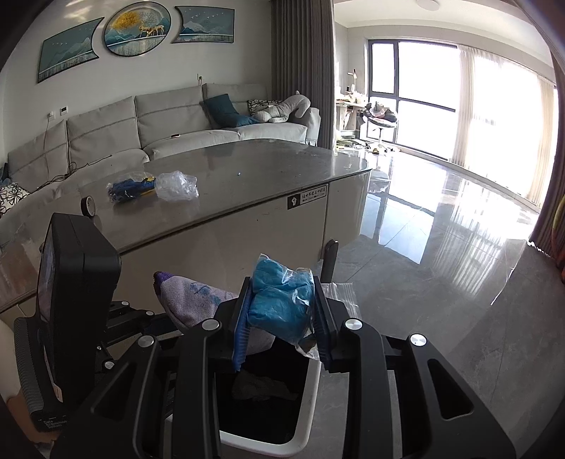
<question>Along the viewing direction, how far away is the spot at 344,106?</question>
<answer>About 2.98m.</answer>
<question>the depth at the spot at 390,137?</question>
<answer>About 3.38m.</answer>
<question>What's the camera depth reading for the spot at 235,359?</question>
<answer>About 0.07m.</answer>
